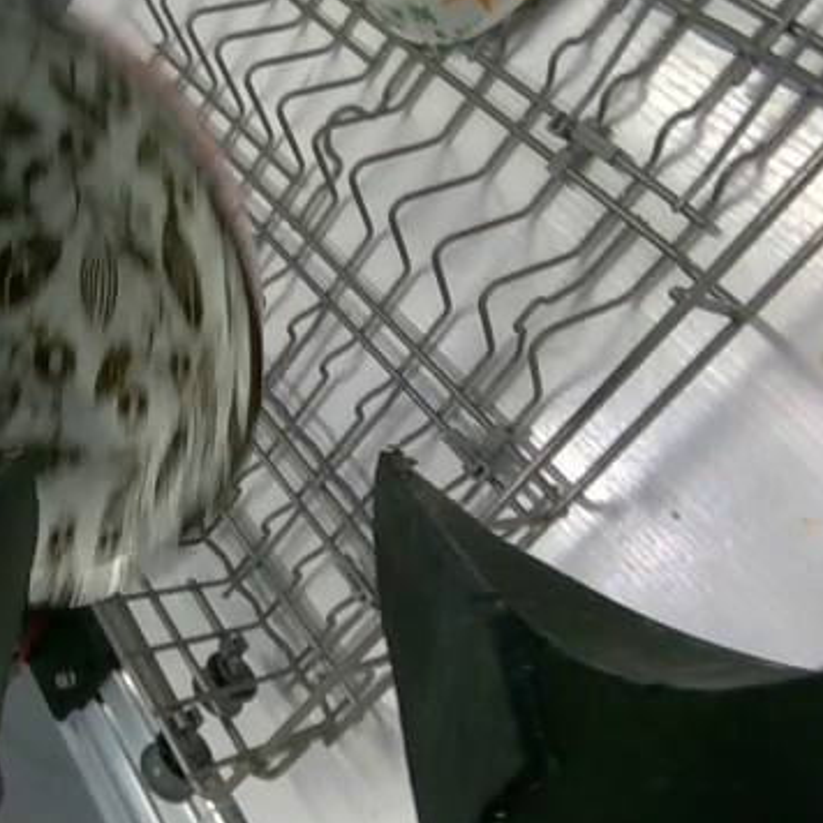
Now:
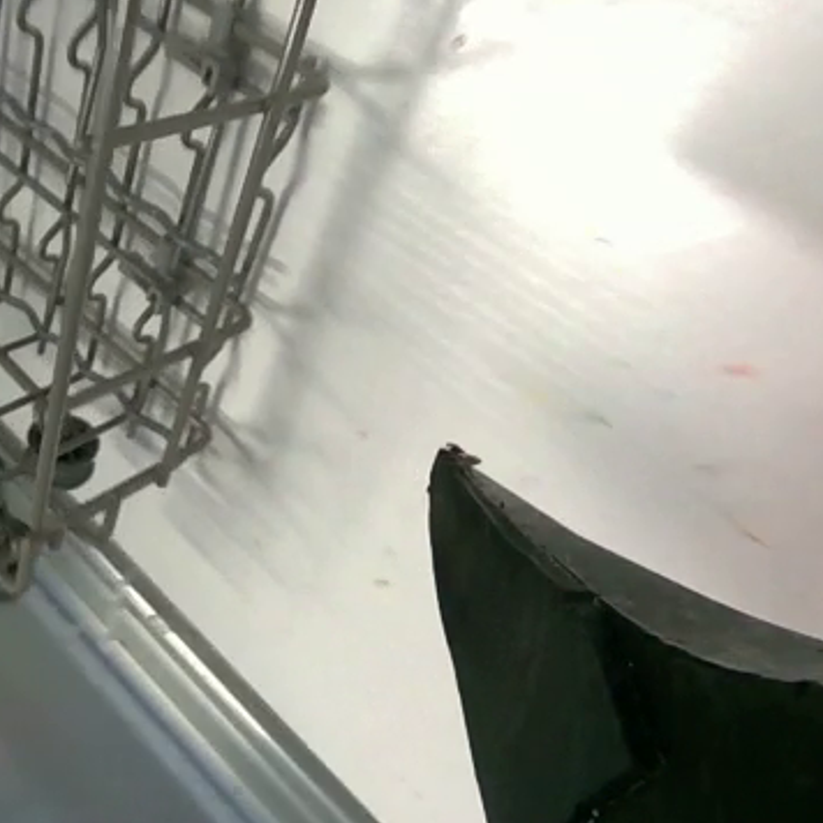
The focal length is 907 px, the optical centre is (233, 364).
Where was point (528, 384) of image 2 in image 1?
hidden
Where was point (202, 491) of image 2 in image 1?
[331, 756]
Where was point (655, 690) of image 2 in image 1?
on the gripper
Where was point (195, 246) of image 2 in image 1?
hidden
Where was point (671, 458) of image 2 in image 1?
out of view
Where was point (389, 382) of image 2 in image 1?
hidden
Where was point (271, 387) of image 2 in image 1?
hidden
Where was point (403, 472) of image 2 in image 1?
hidden
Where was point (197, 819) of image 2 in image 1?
out of view
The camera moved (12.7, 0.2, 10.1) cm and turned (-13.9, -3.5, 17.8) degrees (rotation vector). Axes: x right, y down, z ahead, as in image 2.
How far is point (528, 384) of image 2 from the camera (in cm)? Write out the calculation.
In image 1: hidden, so can't triangulate
Depth by eye ≈ 24.7 cm
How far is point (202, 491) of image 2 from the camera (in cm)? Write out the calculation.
In image 1: (331, 756)
Lens distortion: small
Without the rotation = (331, 756) rotated by (13.9, 3.5, -17.8) degrees = (455, 468)
Shift in x = 455 - 202 = 253 px
Pixels from centre = 455 - 233 = 222 px
Depth = (focal length · move right - pixels from centre · move ahead) / shift = (907 · 12.7 - 222 · 10.1) / 253 = (11518.9 - 2242.2) / 253 = 9276.7 / 253 = 36.7 cm
